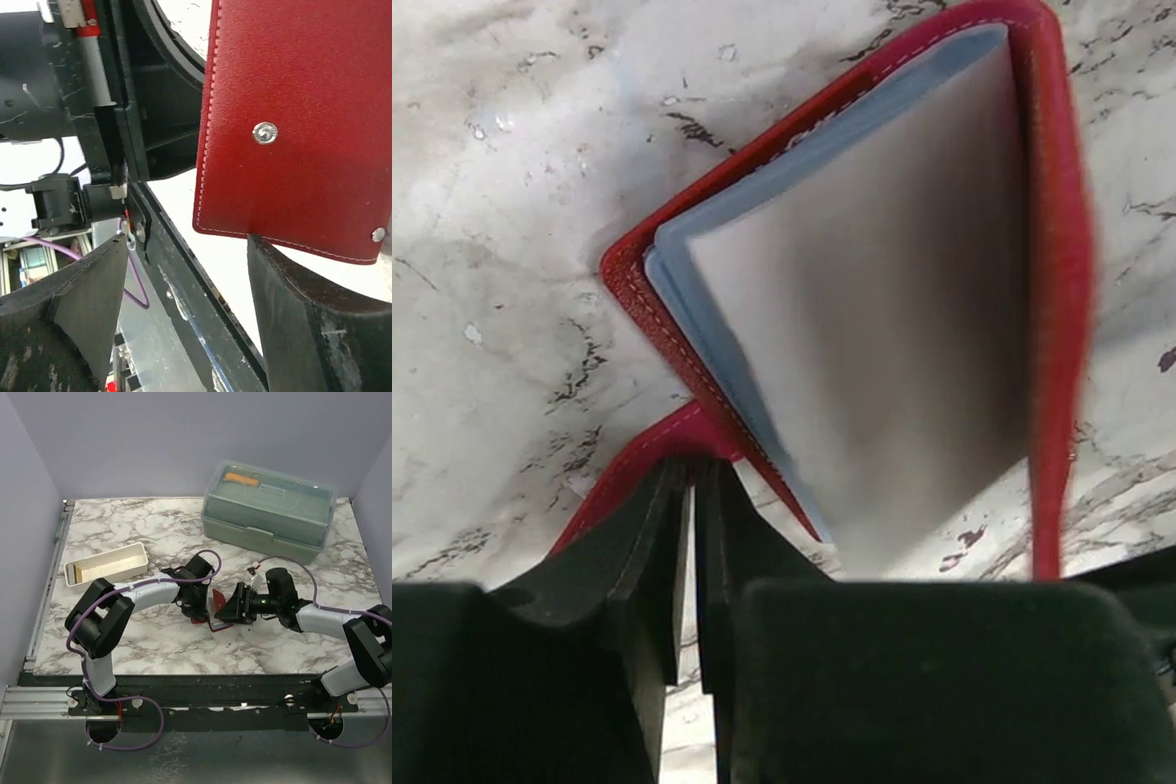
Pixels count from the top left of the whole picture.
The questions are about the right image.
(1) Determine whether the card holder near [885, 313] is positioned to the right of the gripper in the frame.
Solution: yes
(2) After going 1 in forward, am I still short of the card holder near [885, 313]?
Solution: no
